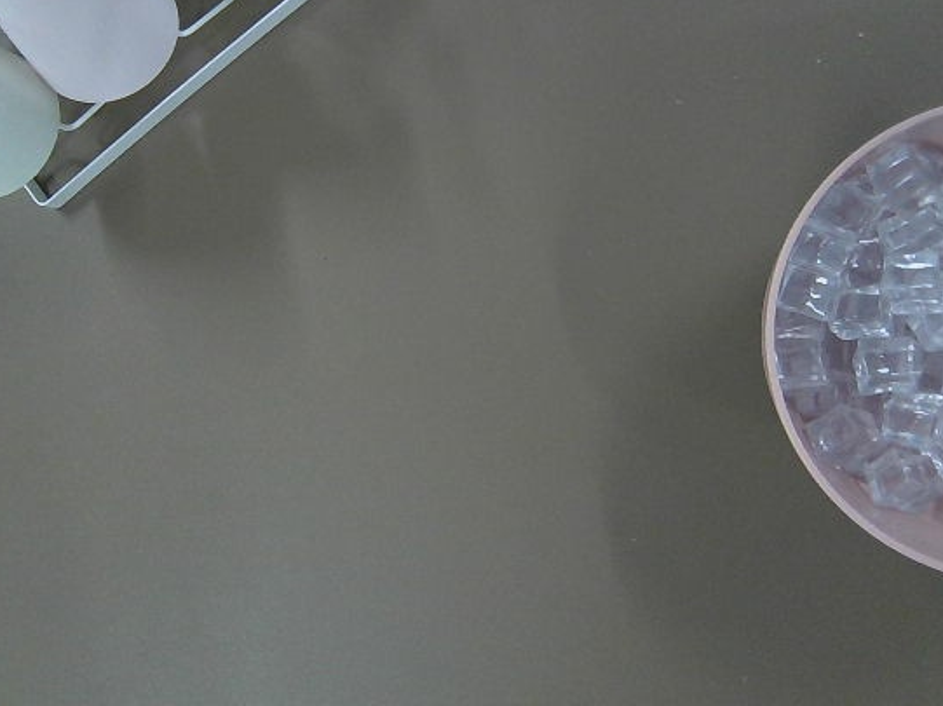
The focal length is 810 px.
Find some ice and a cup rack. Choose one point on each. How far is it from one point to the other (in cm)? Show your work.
Ice: at (902, 478), depth ≈ 37.2 cm
Cup rack: at (161, 103), depth ≈ 47.0 cm
Gap in the image plane ≈ 42.1 cm
Depth gap = 47.0 − 37.2 = 9.8 cm
Straight-line distance = √(gap in the image plane² + depth gap²) = √(42.1² + 9.8²) = 43.2 cm
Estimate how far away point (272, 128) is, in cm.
47.2
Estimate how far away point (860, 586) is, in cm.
42.2
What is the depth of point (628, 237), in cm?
44.2
